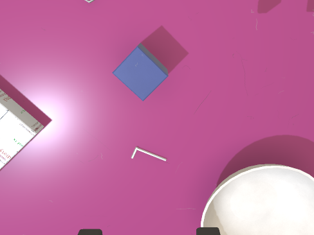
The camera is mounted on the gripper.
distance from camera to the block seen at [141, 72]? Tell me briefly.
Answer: Its depth is about 27.8 centimeters.
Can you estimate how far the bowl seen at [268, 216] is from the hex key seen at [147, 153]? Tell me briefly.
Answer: Best guess: 19.5 centimeters.
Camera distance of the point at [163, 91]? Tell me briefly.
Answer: 33.1 centimeters, roughly.
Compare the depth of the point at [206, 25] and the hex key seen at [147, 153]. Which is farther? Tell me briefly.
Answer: I'd go with the hex key seen at [147, 153].
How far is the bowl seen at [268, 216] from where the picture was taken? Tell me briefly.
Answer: Maybe 38.3 centimeters.
